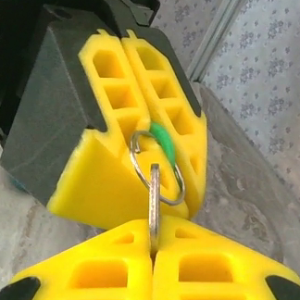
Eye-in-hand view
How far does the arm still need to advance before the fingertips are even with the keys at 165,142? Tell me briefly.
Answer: Looking down the gripper's axis, the fingertips are behind the keys at 165,142 by 1.0 inches.
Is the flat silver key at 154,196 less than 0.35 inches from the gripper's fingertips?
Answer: No
